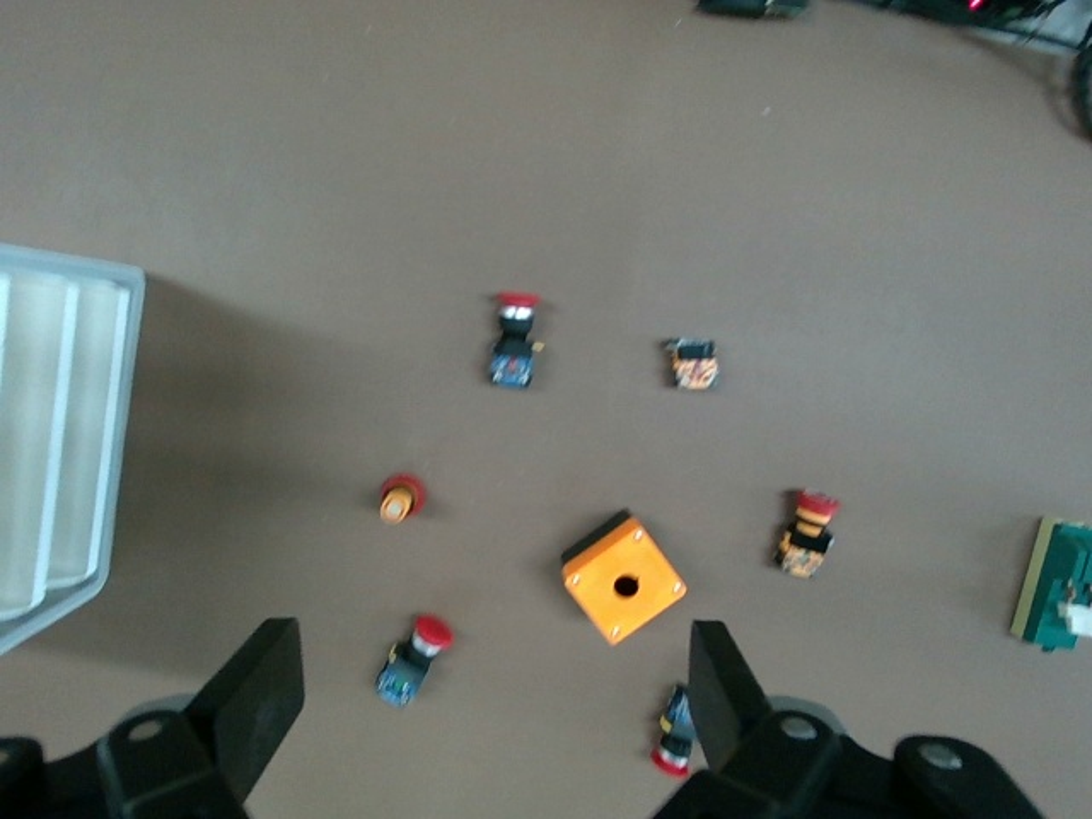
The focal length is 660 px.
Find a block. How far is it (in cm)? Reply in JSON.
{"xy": [620, 579], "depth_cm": 56.0}
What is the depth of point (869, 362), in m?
0.60
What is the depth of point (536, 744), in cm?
63.5
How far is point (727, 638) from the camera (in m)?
0.14
